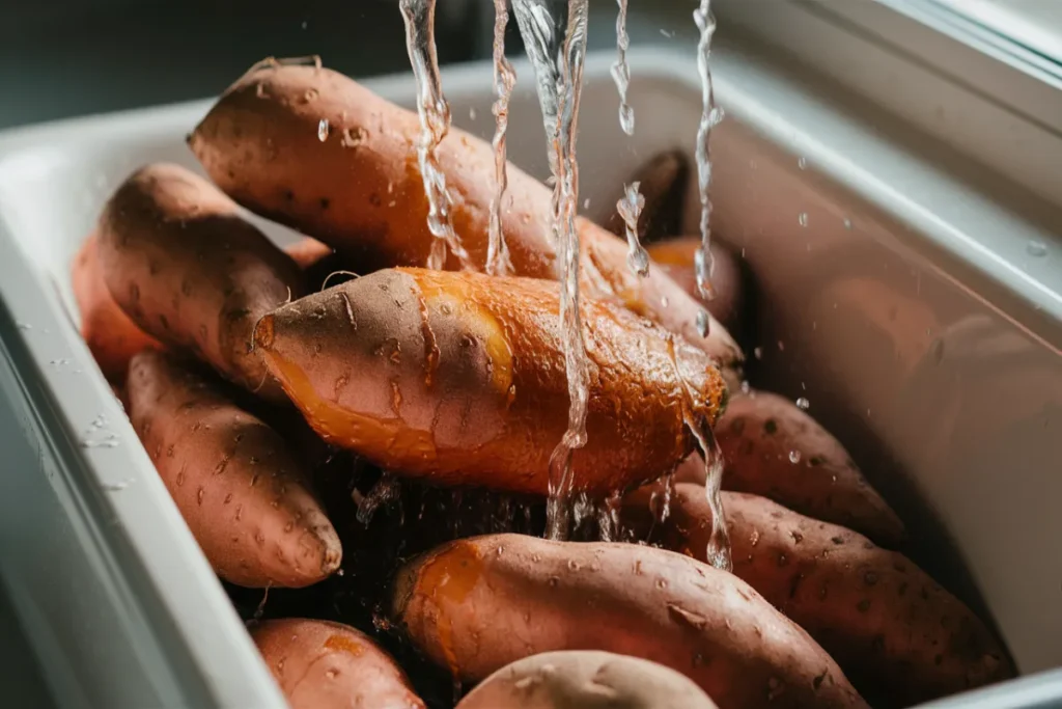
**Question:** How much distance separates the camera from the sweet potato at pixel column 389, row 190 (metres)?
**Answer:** 0.581 metres

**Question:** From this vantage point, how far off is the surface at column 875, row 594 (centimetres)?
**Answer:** 54.0 centimetres

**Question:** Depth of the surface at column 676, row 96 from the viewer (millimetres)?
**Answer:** 706 millimetres

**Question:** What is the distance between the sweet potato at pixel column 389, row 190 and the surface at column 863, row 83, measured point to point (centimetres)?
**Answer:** 21.5 centimetres

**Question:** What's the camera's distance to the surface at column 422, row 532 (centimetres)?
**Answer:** 54.8 centimetres

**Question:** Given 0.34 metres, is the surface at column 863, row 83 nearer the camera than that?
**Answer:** No

